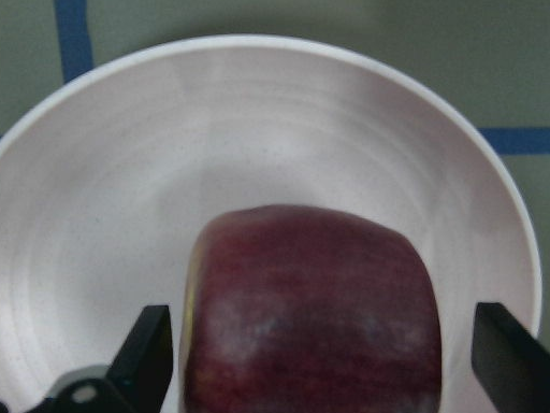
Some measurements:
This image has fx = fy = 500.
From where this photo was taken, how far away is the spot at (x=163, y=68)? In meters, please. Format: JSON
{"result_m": 0.143}
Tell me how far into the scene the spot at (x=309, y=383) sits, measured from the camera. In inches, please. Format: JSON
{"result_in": 4.2}
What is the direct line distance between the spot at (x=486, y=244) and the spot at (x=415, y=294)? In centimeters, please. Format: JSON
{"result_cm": 6.4}
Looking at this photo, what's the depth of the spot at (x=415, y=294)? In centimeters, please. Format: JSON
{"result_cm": 11.9}
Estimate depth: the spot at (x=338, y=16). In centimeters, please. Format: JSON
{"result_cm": 15.9}
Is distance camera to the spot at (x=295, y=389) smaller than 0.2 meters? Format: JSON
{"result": true}
